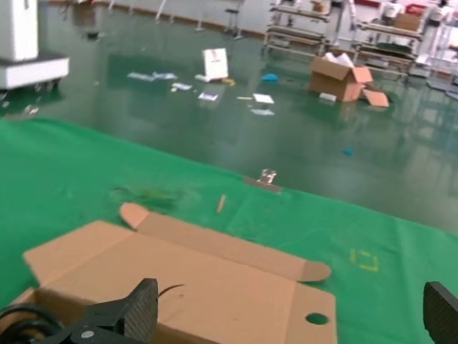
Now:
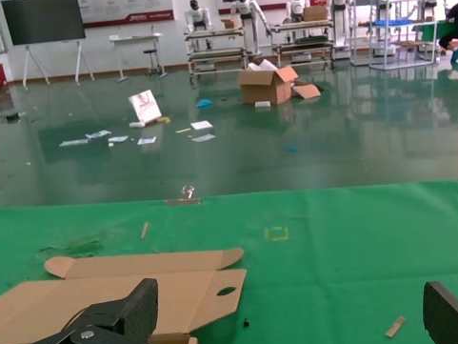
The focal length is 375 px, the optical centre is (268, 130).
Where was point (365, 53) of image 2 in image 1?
[445, 78]
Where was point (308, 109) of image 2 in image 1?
[369, 115]
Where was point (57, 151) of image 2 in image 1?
[122, 80]
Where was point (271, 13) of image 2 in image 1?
[362, 9]
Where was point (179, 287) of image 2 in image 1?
[260, 290]
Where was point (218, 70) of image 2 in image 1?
[291, 49]
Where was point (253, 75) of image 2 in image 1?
[328, 66]
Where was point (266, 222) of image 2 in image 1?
[353, 242]
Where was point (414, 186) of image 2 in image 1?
out of view
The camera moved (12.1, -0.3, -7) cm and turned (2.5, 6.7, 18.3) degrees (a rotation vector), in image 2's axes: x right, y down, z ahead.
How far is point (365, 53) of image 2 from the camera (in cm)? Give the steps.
Same point in image 1: (445, 78)
Lens distortion: small
Without the rotation = (445, 78) rotated by (-2.5, -6.7, -18.3) degrees = (372, 53)
Parallax in x = 372 - 365 = 7 px, too small to triangulate
Estimated depth ≈ 728.4 cm
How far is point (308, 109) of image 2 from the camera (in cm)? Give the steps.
Same point in image 1: (369, 115)
Lens distortion: small
Without the rotation = (369, 115) rotated by (-2.5, -6.7, -18.3) degrees = (317, 108)
Parallax in x = 317 - 308 = 9 px, too small to triangulate
Estimated depth ≈ 449.8 cm
